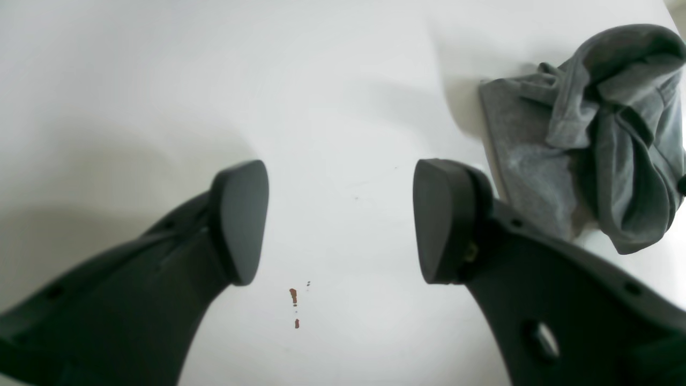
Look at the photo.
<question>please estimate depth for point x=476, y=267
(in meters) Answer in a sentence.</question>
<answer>From the viewpoint of this photo, point x=476, y=267 is 0.081 meters away.</answer>
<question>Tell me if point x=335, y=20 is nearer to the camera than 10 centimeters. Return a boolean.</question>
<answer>false</answer>
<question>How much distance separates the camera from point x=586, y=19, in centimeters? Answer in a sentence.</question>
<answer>The camera is separated from point x=586, y=19 by 33.3 centimeters.</answer>
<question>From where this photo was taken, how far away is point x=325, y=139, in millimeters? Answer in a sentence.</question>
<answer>Relative to the camera, point x=325, y=139 sits at a depth of 214 millimeters.</answer>
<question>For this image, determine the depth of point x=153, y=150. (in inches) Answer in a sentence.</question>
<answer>Point x=153, y=150 sits 7.1 inches from the camera.</answer>
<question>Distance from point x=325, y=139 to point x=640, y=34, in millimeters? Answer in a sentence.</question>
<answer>Between point x=640, y=34 and point x=325, y=139, the distance is 242 millimeters.</answer>
